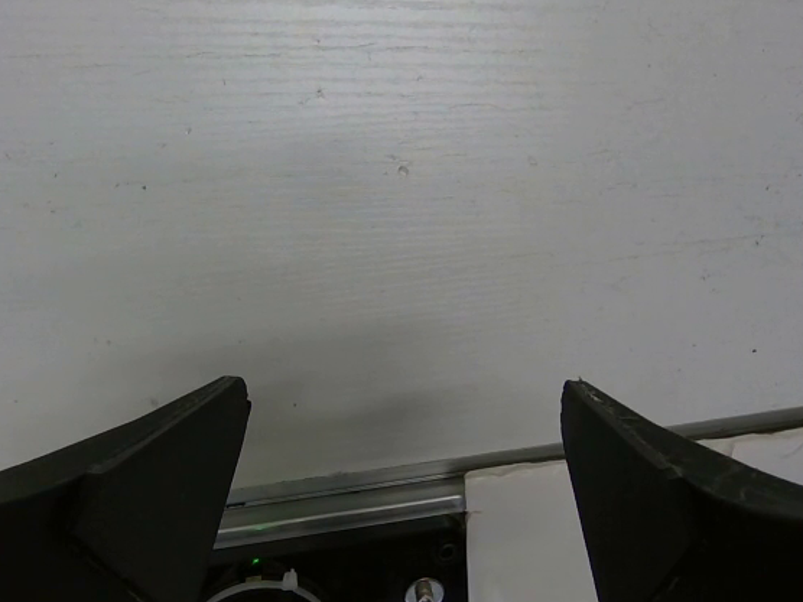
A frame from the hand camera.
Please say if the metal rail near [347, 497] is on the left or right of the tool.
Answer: Confirmed: left.
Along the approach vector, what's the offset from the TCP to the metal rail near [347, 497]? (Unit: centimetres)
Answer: Estimated 2.5 centimetres.
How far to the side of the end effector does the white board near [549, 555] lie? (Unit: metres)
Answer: Approximately 0.071 metres right.
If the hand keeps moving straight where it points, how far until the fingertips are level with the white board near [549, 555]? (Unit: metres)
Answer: 0.012 metres more.
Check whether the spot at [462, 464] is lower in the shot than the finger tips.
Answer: Yes.
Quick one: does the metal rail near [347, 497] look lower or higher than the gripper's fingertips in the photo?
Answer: The metal rail near [347, 497] is lower in the photo.
